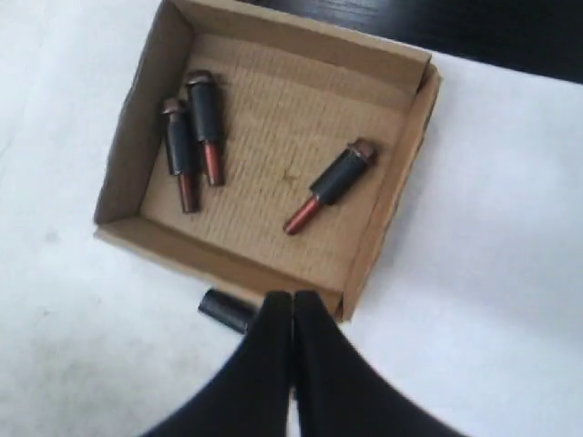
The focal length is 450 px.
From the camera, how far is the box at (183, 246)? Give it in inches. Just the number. 11.3
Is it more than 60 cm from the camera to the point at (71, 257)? nope
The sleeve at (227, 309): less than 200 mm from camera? nope
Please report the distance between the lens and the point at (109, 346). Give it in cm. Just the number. 31.4
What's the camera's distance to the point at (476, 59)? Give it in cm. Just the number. 26.5
